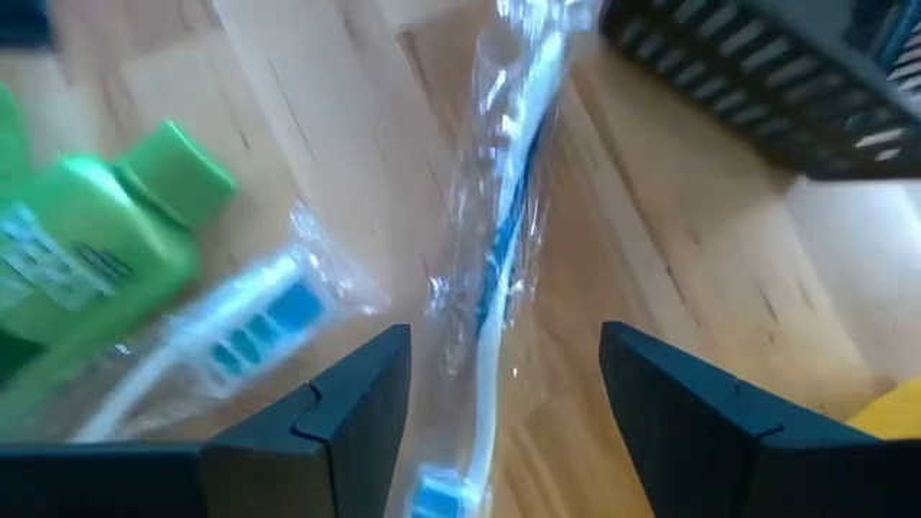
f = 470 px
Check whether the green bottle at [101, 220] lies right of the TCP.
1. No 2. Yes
1. No
